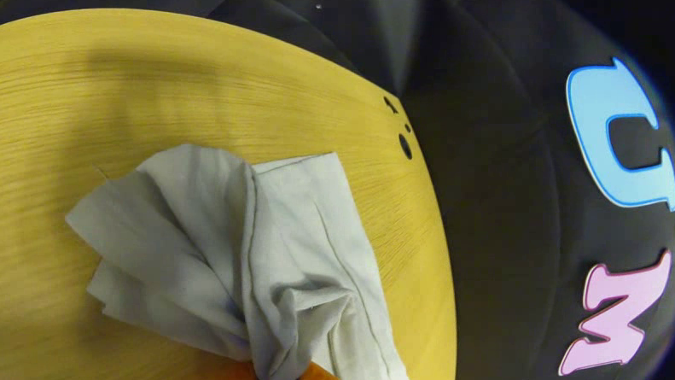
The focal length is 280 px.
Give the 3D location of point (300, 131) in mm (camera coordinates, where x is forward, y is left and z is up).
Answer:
(224, 29, 57)

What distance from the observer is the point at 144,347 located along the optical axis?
7.6 cm

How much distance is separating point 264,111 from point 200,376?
20.0cm

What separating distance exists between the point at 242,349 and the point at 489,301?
0.569m

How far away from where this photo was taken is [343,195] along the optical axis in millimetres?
228

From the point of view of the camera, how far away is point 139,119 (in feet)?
0.370

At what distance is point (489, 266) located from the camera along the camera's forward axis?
479mm

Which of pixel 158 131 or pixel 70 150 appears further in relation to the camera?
pixel 158 131

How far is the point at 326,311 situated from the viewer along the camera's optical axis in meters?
0.146

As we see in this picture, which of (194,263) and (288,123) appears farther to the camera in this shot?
(288,123)

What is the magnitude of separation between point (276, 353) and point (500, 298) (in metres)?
0.559

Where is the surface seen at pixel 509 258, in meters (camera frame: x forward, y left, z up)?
(0.451, -0.349, -0.128)

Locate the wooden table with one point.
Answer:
[19, 182]

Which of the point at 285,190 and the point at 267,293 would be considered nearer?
the point at 267,293

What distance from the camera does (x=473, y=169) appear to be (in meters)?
0.474

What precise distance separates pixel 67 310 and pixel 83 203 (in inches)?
2.05

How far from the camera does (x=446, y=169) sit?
1.668ft

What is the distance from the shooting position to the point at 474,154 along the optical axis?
18.31 inches
